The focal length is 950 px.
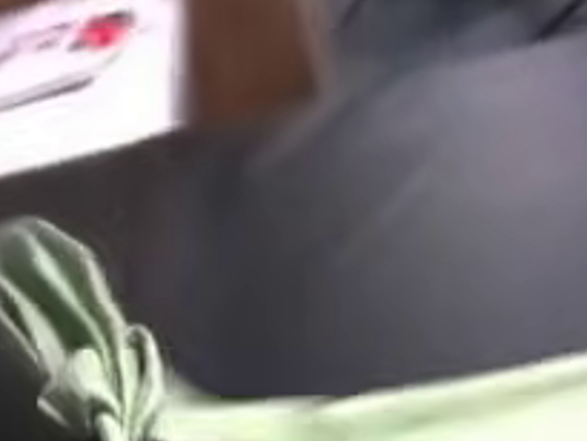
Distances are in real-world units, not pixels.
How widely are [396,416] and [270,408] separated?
4.6 centimetres

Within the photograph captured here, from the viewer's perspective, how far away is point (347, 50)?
3.147 meters

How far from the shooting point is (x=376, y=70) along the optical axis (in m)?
2.928

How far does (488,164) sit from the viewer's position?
493 millimetres

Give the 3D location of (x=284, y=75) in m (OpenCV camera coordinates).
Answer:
(-0.014, -0.164, 1.101)

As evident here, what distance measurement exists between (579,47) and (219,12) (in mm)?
610

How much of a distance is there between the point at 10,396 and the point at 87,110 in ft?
1.222

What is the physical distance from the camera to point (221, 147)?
58.5 centimetres

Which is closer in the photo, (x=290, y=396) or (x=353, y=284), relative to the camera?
(x=290, y=396)

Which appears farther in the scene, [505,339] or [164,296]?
[164,296]

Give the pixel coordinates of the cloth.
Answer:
(78, 342)

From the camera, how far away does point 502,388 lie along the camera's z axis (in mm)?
325

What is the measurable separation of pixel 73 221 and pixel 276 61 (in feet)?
1.968

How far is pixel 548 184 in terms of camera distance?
1.527ft

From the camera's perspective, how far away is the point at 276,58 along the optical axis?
109.9 cm

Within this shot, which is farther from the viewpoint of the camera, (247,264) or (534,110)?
(534,110)

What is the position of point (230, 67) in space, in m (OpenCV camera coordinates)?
(-0.080, -0.185, 1.155)

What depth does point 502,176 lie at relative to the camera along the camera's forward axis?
479mm
